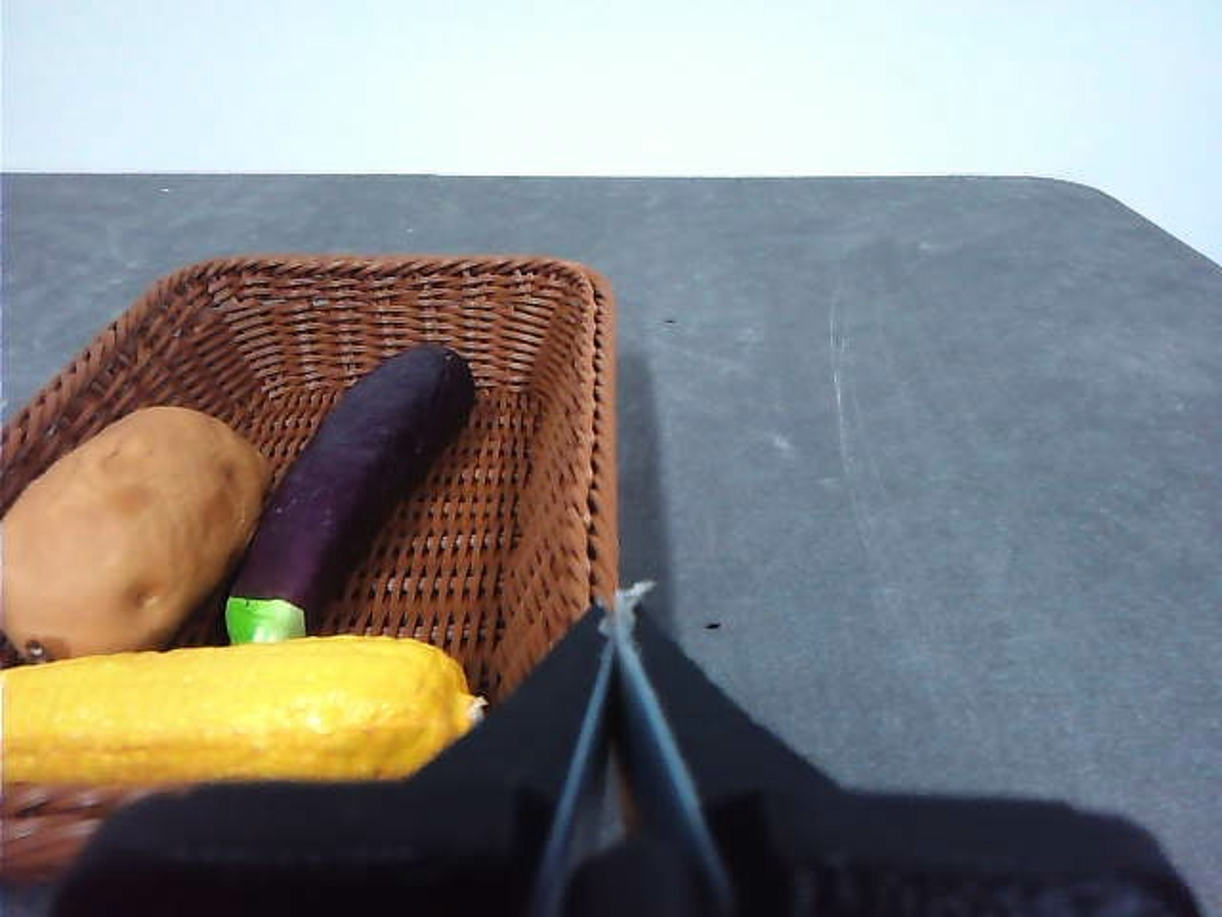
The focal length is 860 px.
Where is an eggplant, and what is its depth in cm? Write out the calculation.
Position in the image: (354, 488)
Opposite edges: (306, 447), (394, 510)
Span in the image = √((394 − 306)² + (510 − 447)²) = 108 px
True span ≈ 3.8 cm
Distance from the camera = focal length × true span ÷ span in the image = 860 × 3.8 ÷ 108 = 30.3 cm
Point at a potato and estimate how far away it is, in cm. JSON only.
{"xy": [125, 526], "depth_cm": 23.0}
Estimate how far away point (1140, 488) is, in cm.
35.9
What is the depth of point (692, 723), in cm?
9.2
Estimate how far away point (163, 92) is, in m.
0.667
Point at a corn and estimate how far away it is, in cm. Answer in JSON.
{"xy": [231, 709], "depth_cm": 20.0}
